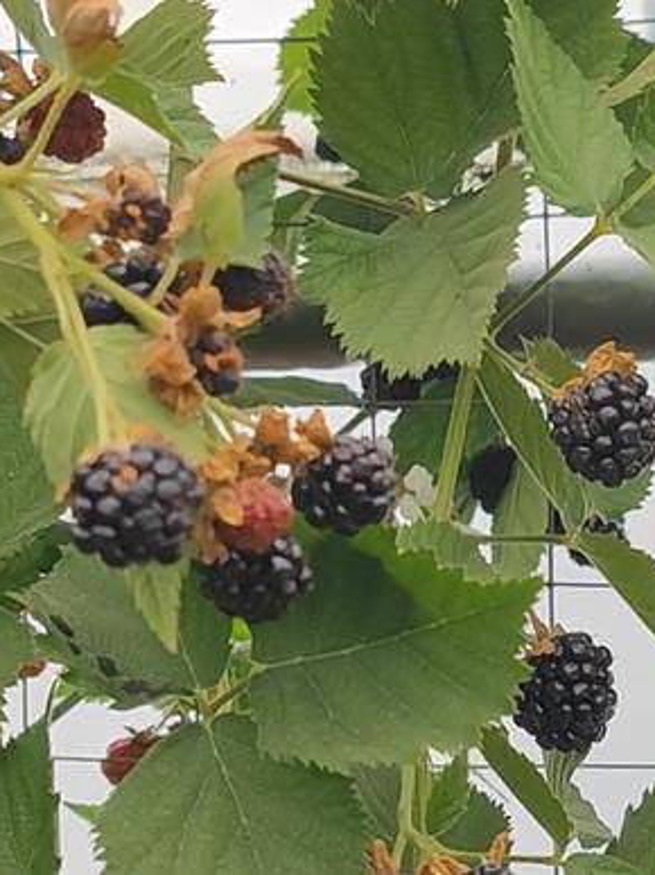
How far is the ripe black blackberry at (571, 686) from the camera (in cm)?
55.2
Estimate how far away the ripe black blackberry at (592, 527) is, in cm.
62.9
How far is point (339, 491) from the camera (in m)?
0.398
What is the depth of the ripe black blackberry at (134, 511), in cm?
31.2
